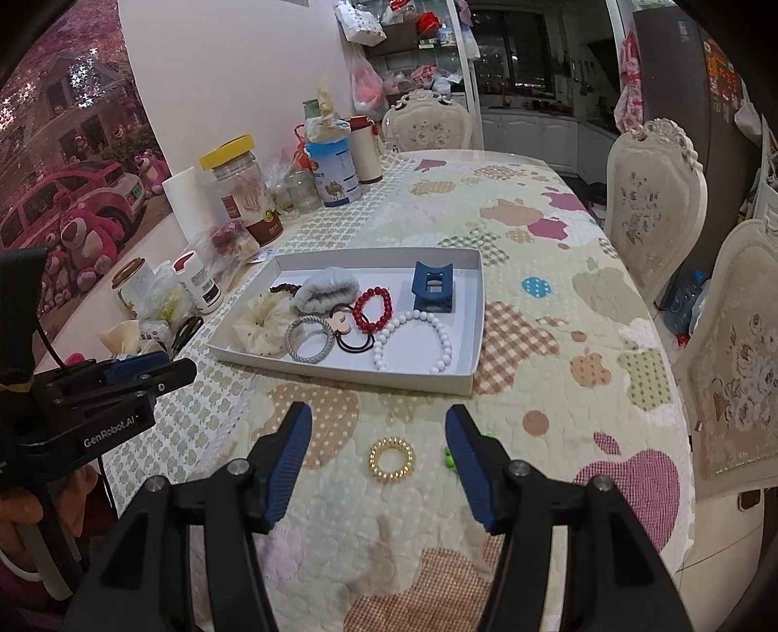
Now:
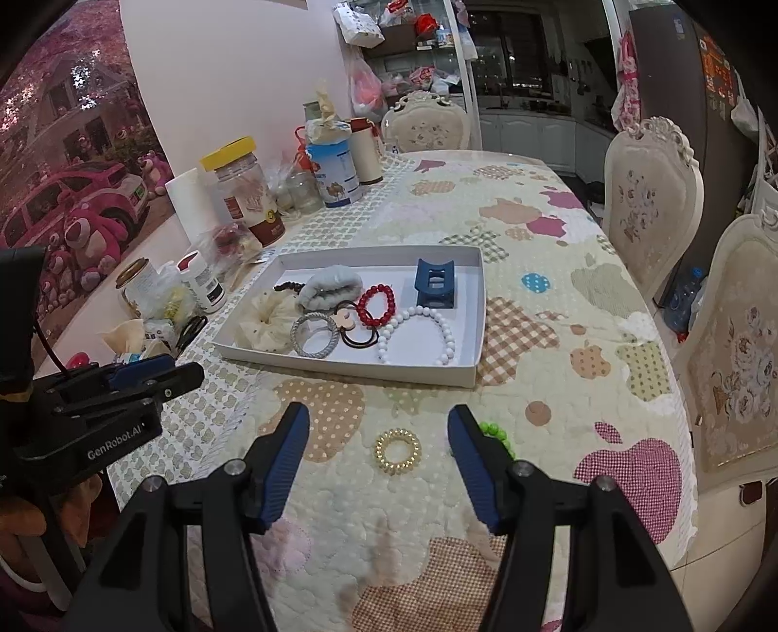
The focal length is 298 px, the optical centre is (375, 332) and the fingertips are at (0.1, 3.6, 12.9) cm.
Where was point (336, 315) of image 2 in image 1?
[332, 318]
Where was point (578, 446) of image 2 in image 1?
[576, 457]
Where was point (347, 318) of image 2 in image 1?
[343, 322]
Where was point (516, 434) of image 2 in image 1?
[512, 444]
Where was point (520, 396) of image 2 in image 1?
[517, 406]
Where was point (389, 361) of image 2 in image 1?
[384, 367]
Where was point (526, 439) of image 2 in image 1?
[523, 450]
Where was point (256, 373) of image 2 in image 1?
[250, 377]
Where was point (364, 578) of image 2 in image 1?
[356, 588]
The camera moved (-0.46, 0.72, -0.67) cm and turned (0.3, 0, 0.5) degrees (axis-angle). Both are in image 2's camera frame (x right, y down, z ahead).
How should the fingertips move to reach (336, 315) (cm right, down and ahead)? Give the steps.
In image 1: (332, 318)
Lens distortion: small
Corrected for the turn = (332, 318) rotated by (-0.3, 0, -0.5) degrees = (332, 320)
Shift in y = 320 - 315 = 5 px, too small to triangulate
Depth by eye ≈ 37.5 cm
Right of the camera = (x - centre x) · depth / focal length = (336 - 375) · 37.5 / 298 = -4.9 cm
Down from the camera = (y - centre y) · depth / focal length = (315 - 332) · 37.5 / 298 = -2.1 cm
Offset = (right, down, depth) - fingertips = (-4.9, -2.1, 37.5) - (0.1, 3.6, 12.9) = (-5.0, -5.7, 24.6) cm
Between the fingers? no
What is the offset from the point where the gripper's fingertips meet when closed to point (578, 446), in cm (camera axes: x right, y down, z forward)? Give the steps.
In image 1: (576, 457)
Lens distortion: too large to triangulate
Depth by eye ≈ 20.3 cm
Right of the camera ≈ 17.9 cm
Down from the camera ≈ 10.0 cm
Offset = (right, down, depth) - fingertips = (17.9, 10.0, 20.3) - (0.1, 3.6, 12.9) = (17.8, 6.4, 7.4) cm
Between the fingers? no
